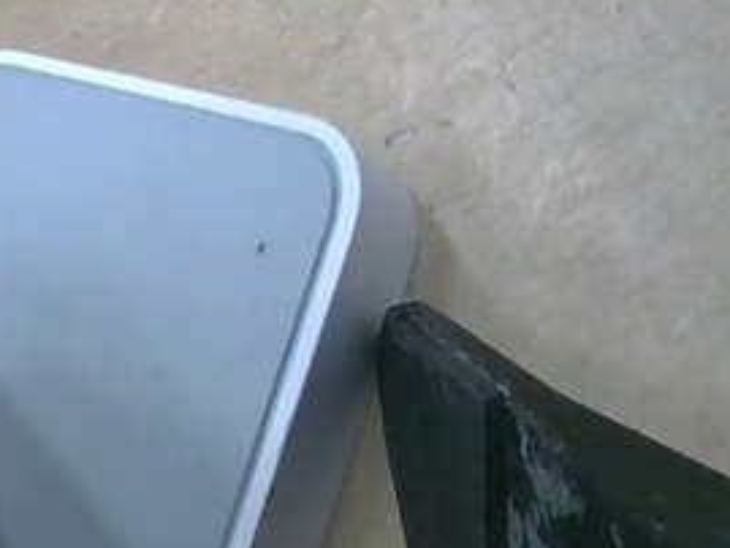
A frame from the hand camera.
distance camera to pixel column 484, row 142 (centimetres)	15.9
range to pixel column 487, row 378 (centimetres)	12.3
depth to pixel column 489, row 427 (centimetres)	11.4
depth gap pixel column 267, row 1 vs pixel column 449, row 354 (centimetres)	4.1
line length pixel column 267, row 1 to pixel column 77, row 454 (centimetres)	7.3
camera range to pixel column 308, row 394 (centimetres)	14.0
